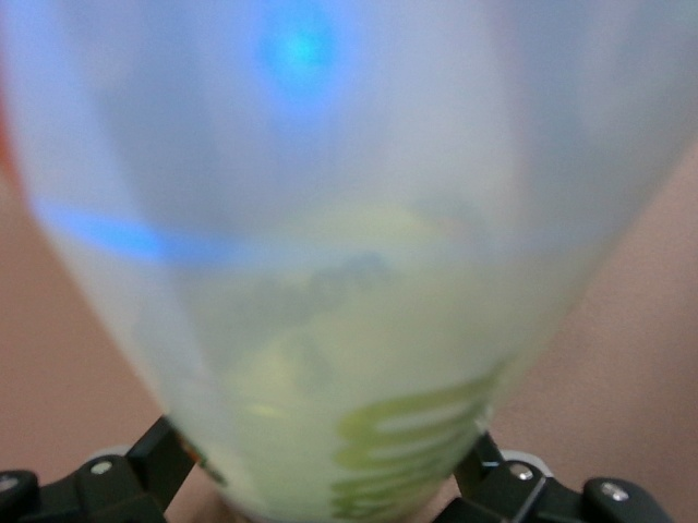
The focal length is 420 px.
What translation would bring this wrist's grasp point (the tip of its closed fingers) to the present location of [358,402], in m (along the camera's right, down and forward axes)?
(0.013, 0.006, 0.047)

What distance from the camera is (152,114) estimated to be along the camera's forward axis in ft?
0.782

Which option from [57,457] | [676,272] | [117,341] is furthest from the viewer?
[676,272]

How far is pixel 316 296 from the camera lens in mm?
231

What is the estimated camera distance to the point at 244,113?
0.238m

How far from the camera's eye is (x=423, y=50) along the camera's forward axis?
0.246 metres

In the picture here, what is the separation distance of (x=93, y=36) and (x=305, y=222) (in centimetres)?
16.3

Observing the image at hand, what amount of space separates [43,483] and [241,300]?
0.373ft

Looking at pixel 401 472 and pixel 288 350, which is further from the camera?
pixel 288 350

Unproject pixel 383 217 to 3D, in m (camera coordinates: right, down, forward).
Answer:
(0.017, -0.027, 0.237)

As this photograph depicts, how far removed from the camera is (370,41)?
0.795 feet

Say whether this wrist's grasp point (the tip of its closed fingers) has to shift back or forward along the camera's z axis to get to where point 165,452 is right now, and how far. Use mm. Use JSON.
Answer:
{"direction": "back", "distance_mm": 40}

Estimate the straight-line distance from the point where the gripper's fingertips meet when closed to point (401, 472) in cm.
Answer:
5.7

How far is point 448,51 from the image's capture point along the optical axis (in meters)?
0.248

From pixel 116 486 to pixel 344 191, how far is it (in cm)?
17.7

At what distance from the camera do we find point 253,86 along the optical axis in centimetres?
23.8

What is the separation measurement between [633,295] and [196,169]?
0.267 metres

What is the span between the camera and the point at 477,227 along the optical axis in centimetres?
24.2

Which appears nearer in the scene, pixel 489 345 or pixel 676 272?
pixel 489 345

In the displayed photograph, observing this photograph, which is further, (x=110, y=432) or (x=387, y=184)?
(x=387, y=184)

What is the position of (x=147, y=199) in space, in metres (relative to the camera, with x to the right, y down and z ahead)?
(-0.116, -0.038, 0.239)

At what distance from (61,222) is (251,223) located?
126 mm

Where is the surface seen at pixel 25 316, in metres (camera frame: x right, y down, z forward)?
(-0.175, 0.027, 0.224)

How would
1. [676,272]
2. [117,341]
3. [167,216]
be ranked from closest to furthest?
1. [117,341]
2. [167,216]
3. [676,272]

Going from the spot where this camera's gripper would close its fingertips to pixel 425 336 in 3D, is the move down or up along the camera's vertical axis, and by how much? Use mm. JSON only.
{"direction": "up", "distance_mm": 24}

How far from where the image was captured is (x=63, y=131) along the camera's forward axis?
0.825ft

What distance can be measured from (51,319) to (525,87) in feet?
0.976
